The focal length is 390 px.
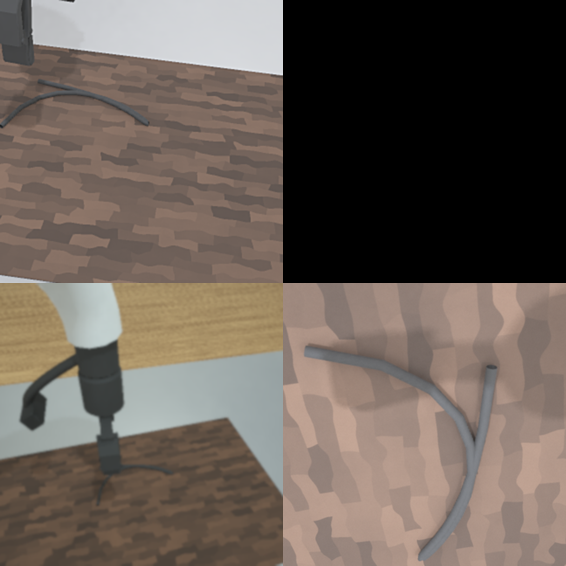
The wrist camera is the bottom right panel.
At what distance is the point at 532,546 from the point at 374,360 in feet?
0.480

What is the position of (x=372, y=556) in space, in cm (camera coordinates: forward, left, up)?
(23.2, 3.1, -7.8)

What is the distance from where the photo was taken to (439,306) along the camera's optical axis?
6.02 inches

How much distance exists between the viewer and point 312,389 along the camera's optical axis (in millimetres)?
171

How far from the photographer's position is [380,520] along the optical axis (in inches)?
8.50

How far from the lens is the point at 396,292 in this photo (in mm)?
150

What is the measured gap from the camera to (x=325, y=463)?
194mm

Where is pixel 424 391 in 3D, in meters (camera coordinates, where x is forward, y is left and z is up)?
(0.168, 0.000, 0.014)

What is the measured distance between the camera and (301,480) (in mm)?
199

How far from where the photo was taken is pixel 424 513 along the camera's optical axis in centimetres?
21.3

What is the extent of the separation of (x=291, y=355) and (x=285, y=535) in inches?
4.39

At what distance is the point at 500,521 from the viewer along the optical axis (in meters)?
0.218

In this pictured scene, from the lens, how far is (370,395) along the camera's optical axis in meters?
0.173

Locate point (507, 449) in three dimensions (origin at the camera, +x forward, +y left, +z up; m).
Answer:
(0.191, -0.041, -0.012)

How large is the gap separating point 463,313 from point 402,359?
1.23 inches
